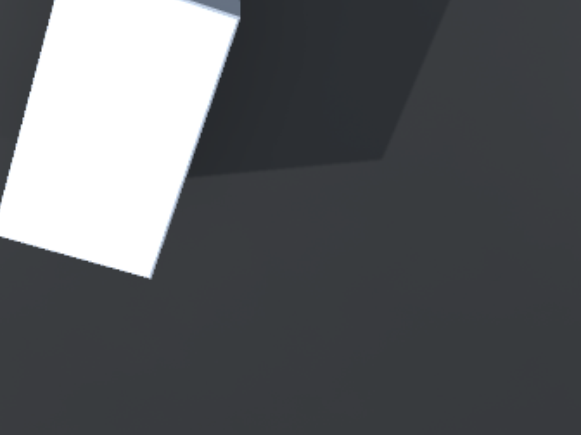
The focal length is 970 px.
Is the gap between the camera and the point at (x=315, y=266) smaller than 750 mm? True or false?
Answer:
true
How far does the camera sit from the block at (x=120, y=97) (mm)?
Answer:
236 mm
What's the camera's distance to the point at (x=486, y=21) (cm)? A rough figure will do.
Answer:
30 cm
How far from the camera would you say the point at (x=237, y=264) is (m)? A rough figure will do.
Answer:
0.33 m
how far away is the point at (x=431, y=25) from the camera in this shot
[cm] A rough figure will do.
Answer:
30 cm
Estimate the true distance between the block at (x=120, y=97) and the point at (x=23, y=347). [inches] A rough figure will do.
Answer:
6 in
